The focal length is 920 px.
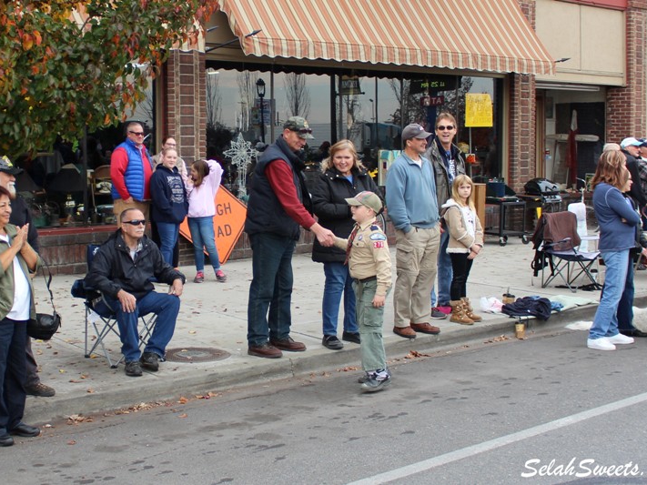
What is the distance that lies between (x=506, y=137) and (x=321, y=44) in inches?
233

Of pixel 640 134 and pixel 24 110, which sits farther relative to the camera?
pixel 640 134

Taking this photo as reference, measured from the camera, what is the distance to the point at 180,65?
13.0 m

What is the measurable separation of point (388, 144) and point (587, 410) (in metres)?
10.0

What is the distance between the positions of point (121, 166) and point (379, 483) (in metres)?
6.91

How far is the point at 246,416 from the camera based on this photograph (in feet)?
21.4

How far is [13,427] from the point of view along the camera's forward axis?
6.00 meters

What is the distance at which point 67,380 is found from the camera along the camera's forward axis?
7.01m

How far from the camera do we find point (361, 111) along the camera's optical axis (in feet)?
51.0

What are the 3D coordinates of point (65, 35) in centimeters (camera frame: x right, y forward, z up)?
(-193, 683, 154)

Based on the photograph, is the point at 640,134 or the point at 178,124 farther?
the point at 640,134

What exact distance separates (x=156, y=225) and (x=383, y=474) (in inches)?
265

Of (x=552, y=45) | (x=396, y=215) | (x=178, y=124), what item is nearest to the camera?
(x=396, y=215)

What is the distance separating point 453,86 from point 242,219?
552 centimetres

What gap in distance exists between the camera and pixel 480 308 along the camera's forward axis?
10.3m

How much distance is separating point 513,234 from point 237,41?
20.1 feet

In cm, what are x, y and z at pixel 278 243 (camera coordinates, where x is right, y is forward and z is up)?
(-38, 781, -1)

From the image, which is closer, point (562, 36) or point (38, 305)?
point (38, 305)

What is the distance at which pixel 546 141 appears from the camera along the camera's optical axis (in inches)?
816

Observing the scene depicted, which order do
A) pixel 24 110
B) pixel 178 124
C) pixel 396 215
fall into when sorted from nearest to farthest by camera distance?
1. pixel 24 110
2. pixel 396 215
3. pixel 178 124

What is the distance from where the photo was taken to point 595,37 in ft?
62.0

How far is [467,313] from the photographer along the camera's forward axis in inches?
371

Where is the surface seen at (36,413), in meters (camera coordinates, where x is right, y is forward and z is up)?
(-1.99, 6.34, -1.19)
